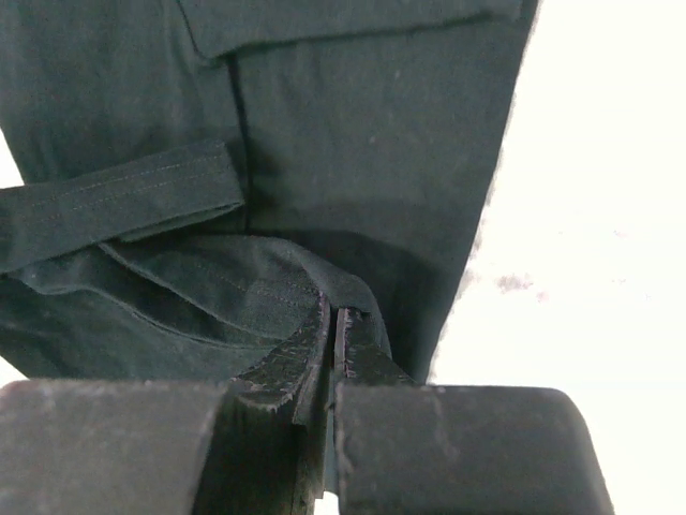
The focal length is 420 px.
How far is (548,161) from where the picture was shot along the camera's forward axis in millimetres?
156

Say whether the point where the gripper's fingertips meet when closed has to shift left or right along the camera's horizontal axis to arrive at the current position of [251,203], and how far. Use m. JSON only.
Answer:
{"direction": "left", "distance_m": 0.040}

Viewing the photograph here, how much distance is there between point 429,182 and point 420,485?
0.147 m

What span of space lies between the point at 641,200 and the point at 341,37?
0.125 meters

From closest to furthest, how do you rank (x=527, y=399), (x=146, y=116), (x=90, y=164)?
(x=527, y=399)
(x=146, y=116)
(x=90, y=164)

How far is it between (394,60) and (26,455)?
15.6 cm

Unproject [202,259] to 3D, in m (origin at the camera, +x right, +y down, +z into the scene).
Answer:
(-0.062, 0.002, 0.175)

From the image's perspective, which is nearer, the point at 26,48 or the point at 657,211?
the point at 657,211

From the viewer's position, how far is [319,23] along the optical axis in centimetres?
15.1

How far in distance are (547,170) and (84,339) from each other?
22.1 centimetres

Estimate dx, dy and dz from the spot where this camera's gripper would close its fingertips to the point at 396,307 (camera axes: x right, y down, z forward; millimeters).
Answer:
(25, 5, 40)

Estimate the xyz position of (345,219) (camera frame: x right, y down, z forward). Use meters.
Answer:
(-0.003, -0.015, 0.180)

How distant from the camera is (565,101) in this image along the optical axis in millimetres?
148

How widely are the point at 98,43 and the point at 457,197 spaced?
0.171 meters

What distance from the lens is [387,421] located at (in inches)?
1.25

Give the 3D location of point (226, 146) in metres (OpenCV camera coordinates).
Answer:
(-0.054, -0.047, 0.180)

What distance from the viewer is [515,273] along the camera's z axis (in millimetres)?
175

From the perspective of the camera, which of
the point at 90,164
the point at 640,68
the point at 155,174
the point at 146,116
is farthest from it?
the point at 90,164

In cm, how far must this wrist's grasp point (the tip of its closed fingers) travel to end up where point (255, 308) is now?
3.8

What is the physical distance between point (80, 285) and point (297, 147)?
10.0cm

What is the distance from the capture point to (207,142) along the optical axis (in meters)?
0.171

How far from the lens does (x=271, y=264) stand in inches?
6.95

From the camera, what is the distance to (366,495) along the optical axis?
0.094 feet

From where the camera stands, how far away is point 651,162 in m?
0.148

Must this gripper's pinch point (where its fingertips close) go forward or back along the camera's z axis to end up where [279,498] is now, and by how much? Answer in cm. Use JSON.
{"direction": "back", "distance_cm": 9.0}

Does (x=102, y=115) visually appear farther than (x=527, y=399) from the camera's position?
Yes
